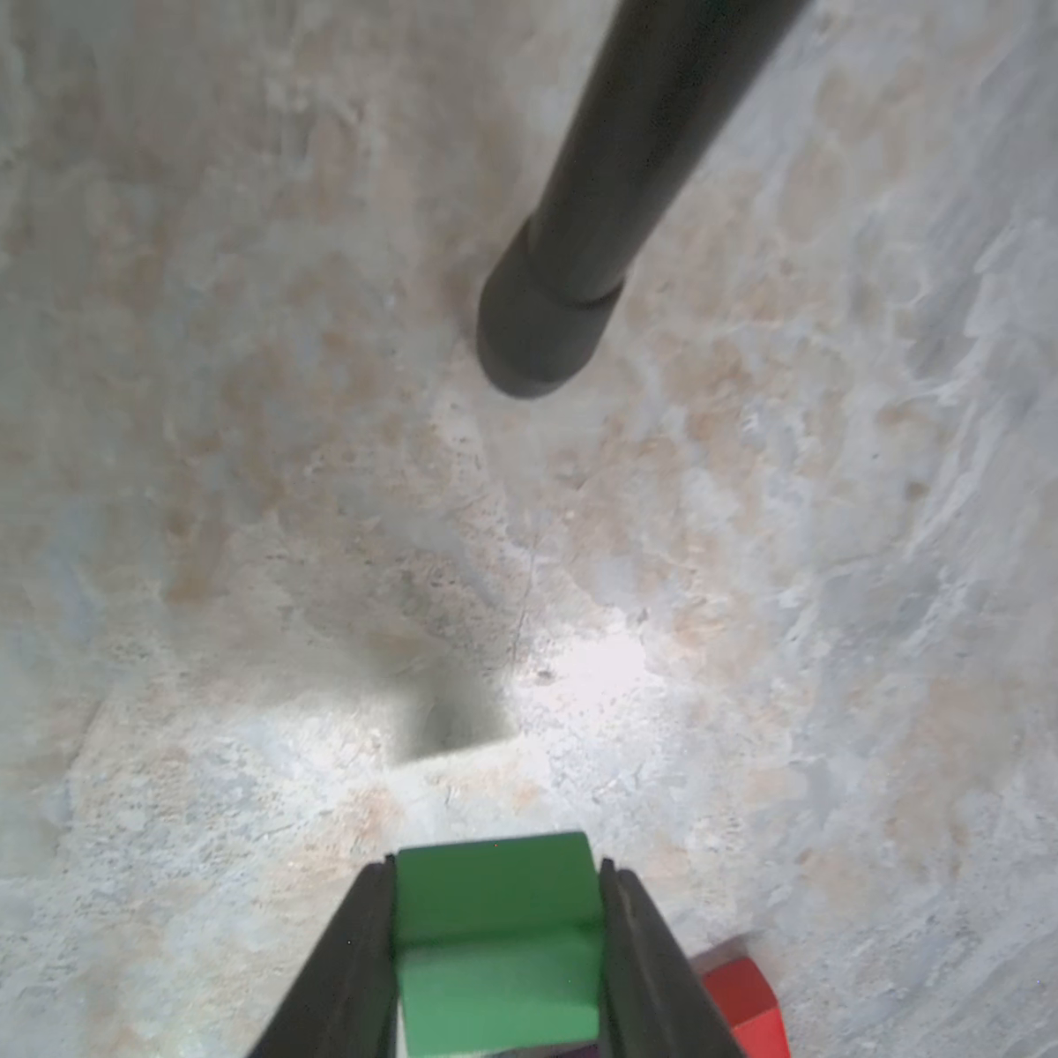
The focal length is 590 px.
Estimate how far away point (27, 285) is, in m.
0.079
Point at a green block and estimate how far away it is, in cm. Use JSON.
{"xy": [503, 994], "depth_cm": 8.2}
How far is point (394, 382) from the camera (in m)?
0.093
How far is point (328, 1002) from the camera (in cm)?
6.5
